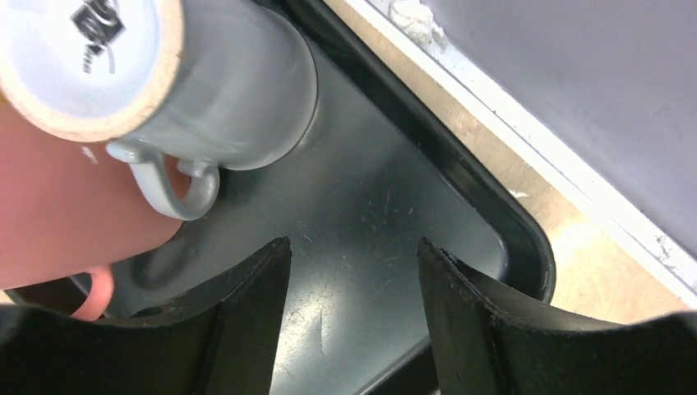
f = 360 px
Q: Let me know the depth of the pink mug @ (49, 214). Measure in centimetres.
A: Around 13 centimetres.
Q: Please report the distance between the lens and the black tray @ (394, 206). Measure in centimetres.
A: Around 19 centimetres.
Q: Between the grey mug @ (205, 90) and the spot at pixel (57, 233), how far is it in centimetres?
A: Around 9 centimetres.
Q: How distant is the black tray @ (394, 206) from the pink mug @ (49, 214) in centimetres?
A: Around 15 centimetres.
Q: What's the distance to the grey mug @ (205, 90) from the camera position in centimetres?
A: Around 12 centimetres.
